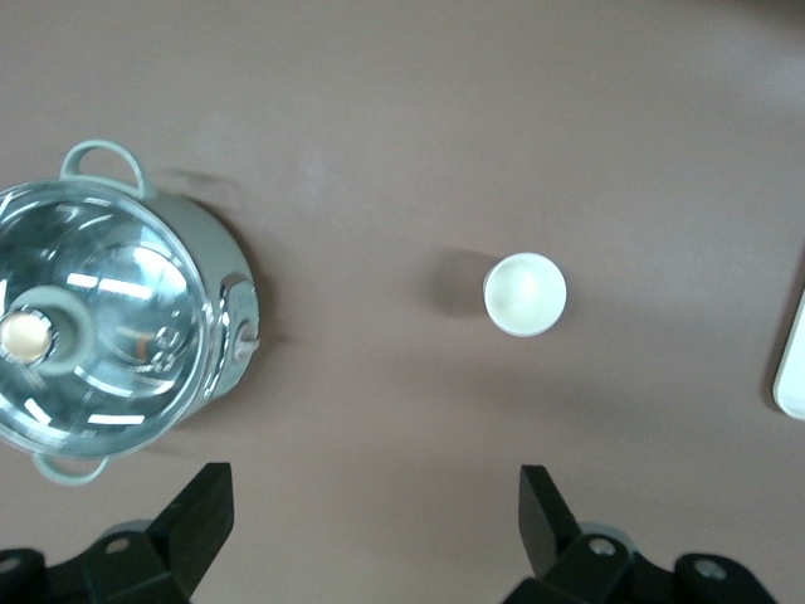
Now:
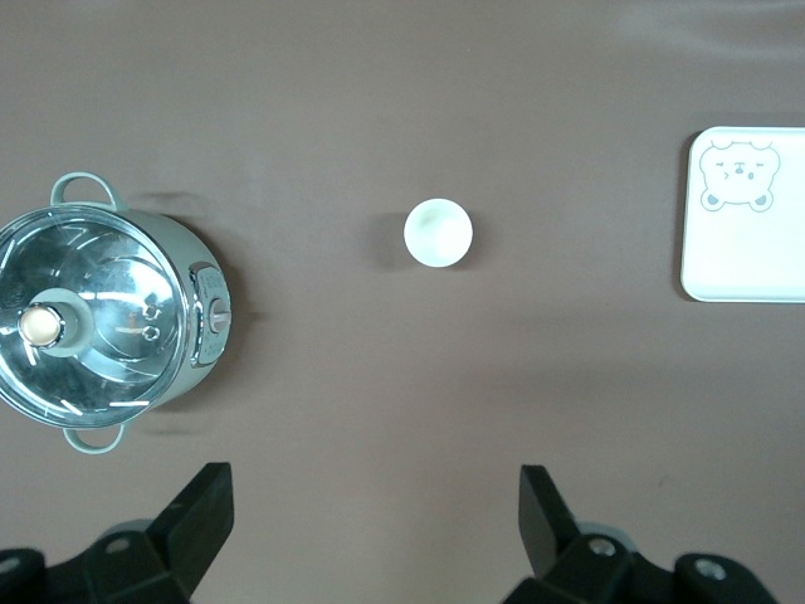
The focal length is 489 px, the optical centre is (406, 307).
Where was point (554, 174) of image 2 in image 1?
[658, 241]
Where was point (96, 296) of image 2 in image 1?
[98, 284]
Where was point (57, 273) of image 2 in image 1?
[52, 254]
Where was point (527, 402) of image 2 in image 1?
[571, 489]
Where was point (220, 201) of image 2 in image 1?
[265, 197]
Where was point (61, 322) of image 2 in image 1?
[52, 335]
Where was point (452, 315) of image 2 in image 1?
[508, 379]
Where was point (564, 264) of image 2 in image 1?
[646, 346]
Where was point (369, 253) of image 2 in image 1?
[428, 291]
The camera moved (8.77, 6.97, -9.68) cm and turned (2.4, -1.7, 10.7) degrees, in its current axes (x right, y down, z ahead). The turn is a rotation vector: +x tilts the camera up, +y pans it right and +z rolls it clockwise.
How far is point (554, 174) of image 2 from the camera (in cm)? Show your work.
In image 1: (658, 241)
Lens distortion: small
Without the rotation = (658, 241) rotated by (-2.4, 1.7, -10.7) degrees = (660, 213)
Disparity in x = 660 - 554 = 106 px
Pixels from centre = 660 - 406 = 254 px
Depth = (focal length × move right - pixels from centre × move ahead) / disparity = (489 × 8.77 - 254 × (-9.68)) / 106 = (4288.53 - (-2458.72)) / 106 = 6747.25 / 106 = 63.7 cm
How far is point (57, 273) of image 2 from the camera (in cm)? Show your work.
In image 1: (52, 254)
Lens distortion: small
Without the rotation = (52, 254) rotated by (-2.4, 1.7, -10.7) degrees = (72, 339)
Disparity in y = 339 - 273 = 66 px
Pixels from centre = 339 - 307 = 32 px
Depth = (focal length × move down - pixels from centre × move ahead) / disparity = (489 × 6.97 - 32 × (-9.68)) / 66 = (3408.33 - (-309.76)) / 66 = 3718.09 / 66 = 56.3 cm
